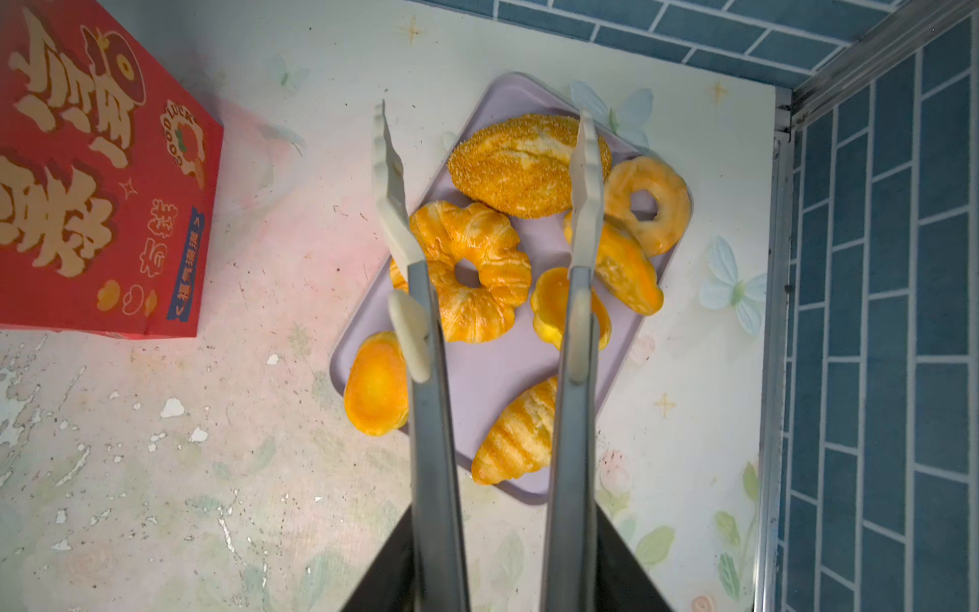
On the screen, which way vertically is the croissant from the oval loaf? Up or down?
(1) down (2) up
Answer: (1) down
In this photo, is the gripper on the left or the right side of the croissant?
(1) left (2) right
Answer: (1) left
The oval loaf right or left of gripper?
(1) right (2) left
Answer: (1) right
Does the distance from the fingertips to the lilac tray @ (x=492, y=371), in a straight line, come to more than 66 cm?
(1) No (2) Yes
Answer: (1) No
Would the fingertips move past the oval loaf with the gripper advancing 60 cm?
(1) Yes (2) No
Answer: (1) Yes
